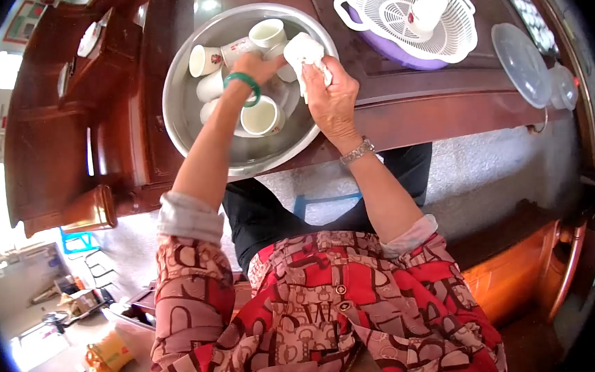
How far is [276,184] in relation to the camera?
0.98 m

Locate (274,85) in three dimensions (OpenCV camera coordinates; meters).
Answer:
(-0.045, -0.200, 0.392)

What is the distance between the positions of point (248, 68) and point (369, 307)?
14.14 inches

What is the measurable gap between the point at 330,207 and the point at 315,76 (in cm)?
75.6

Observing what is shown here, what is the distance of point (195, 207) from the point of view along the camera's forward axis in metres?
0.21

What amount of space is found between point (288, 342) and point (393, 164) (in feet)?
1.43

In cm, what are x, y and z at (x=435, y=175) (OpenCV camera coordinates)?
(64.9, -4.2, 85.0)

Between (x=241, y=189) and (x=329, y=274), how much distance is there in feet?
1.17

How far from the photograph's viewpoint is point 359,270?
24.0 centimetres

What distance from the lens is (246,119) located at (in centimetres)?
35.0

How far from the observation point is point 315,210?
38.18 inches

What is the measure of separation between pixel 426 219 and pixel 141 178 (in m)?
0.94

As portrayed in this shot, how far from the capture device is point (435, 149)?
0.84 m

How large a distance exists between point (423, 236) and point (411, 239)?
0.057 feet

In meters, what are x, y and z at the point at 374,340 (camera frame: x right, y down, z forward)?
(0.068, 0.134, 0.139)

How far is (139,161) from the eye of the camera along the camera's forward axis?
0.71 m

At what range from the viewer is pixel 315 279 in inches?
9.15

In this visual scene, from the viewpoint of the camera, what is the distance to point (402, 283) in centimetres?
22.4
